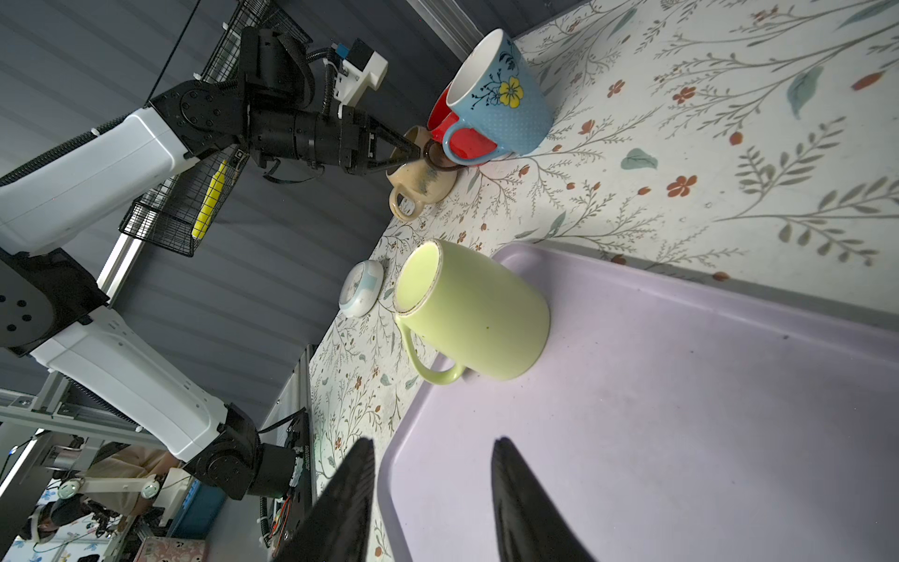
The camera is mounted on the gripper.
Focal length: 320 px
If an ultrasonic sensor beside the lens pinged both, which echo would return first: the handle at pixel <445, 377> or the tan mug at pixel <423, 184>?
the handle

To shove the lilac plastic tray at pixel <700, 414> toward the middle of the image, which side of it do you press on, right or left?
right

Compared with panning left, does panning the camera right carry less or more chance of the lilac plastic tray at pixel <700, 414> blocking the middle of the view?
more

